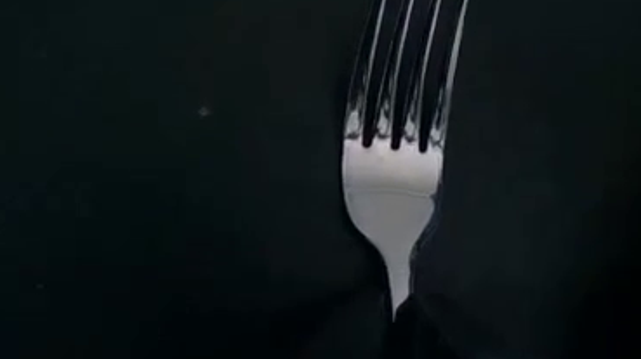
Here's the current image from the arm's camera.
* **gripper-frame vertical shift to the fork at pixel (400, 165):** 28 mm up.
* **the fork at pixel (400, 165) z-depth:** 113 mm.
